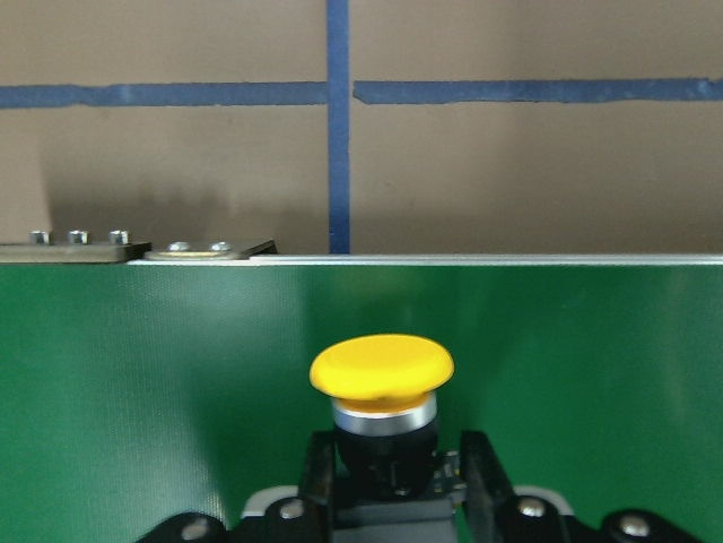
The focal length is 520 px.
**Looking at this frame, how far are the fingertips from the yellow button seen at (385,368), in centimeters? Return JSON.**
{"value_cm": 3.5}

